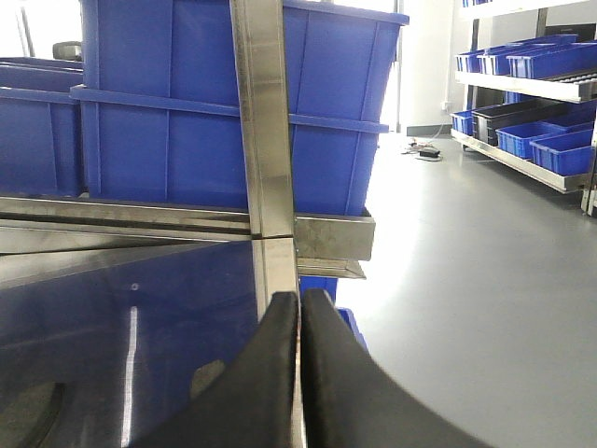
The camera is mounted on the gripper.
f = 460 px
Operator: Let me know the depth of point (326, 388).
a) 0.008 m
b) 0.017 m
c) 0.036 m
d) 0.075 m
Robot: d
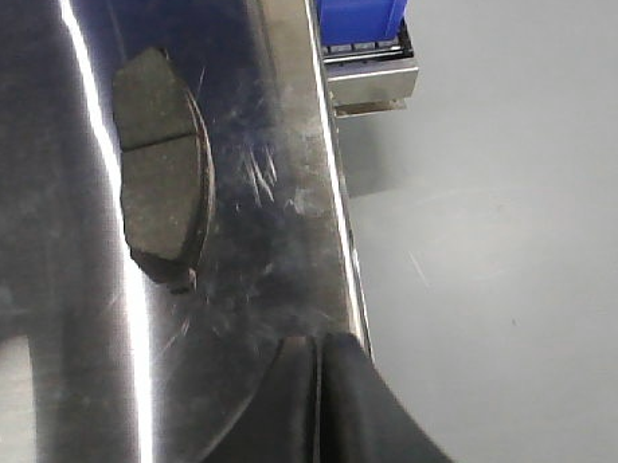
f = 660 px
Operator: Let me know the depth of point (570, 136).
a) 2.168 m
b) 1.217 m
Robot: b
